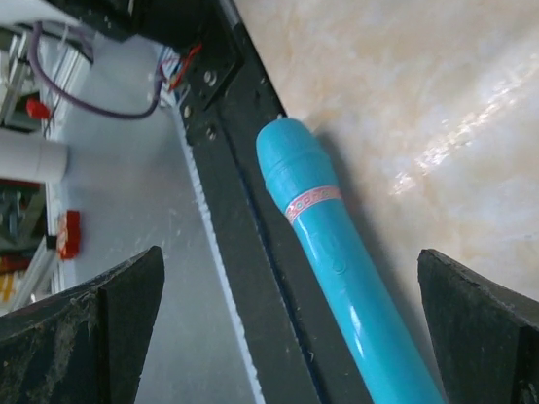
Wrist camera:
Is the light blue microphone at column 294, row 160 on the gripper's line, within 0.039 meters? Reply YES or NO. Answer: NO.
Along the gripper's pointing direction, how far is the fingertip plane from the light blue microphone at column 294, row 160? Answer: About 0.106 meters.
